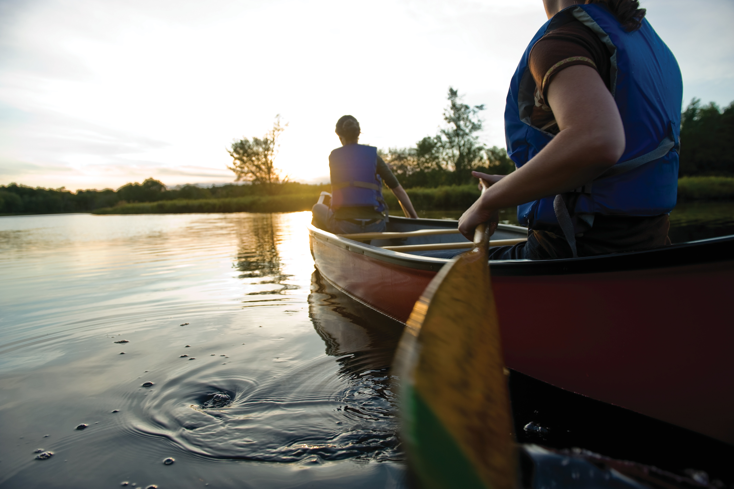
(1) Width of the paddle blade please.
Solution: ~17.2 cm
(2) Please tell me the depth of the life jacket strap at <610, 172> as seen from the camera.
Solution: ~121.6 cm
